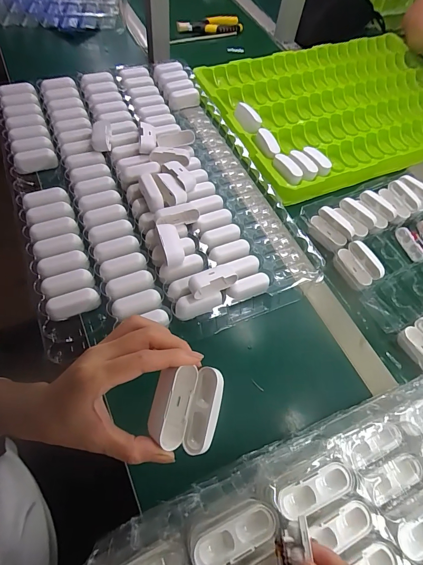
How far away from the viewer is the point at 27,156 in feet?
1.71

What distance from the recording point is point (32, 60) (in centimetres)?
77.2

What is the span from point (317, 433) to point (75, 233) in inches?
15.49

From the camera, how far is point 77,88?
619mm

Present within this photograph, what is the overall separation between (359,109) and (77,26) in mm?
698

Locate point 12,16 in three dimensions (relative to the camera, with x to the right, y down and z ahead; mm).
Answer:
(-458, -613, 744)

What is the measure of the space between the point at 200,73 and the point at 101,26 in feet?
0.97

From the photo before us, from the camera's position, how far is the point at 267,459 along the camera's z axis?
11.27 inches

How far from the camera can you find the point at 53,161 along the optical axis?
0.53m

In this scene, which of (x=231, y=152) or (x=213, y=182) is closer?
(x=213, y=182)

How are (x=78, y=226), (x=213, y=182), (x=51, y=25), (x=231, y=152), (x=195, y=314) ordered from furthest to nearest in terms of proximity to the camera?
(x=51, y=25), (x=231, y=152), (x=213, y=182), (x=78, y=226), (x=195, y=314)

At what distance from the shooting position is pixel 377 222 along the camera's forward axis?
0.52 meters

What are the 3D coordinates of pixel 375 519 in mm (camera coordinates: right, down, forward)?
(133, 193, 263)

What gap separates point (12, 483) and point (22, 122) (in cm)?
55.1

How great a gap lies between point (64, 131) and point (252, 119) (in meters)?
0.34

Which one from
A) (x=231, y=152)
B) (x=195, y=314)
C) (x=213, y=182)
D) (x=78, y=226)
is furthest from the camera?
(x=231, y=152)

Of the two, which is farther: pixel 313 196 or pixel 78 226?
pixel 313 196

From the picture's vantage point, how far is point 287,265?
1.601 ft

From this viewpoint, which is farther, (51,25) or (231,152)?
(51,25)

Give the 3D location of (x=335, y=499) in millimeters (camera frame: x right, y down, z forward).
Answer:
(103, 179, 267)

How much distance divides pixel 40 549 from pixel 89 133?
1.924ft

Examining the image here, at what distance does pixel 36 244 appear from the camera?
43.8 cm

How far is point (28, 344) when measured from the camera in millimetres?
765
